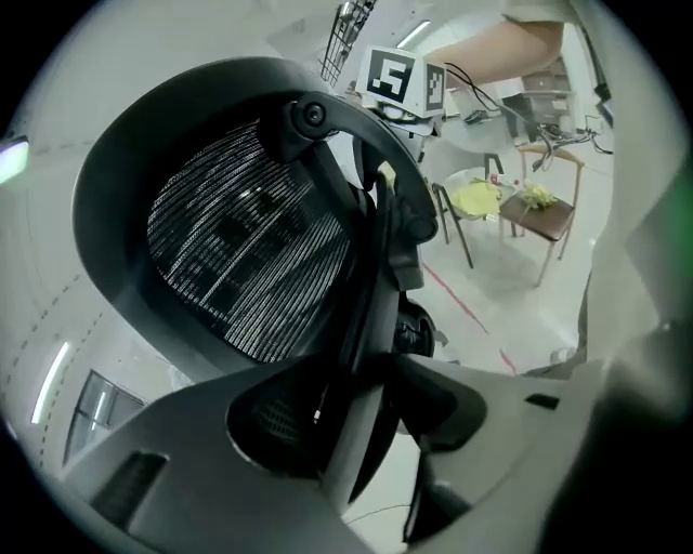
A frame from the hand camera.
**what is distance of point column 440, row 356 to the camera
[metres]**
0.869

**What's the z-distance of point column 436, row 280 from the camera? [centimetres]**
119.2

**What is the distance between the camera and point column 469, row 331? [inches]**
33.5

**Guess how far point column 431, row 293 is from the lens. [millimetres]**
1160

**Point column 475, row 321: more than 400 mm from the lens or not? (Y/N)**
Y

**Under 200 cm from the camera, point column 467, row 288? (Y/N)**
Y

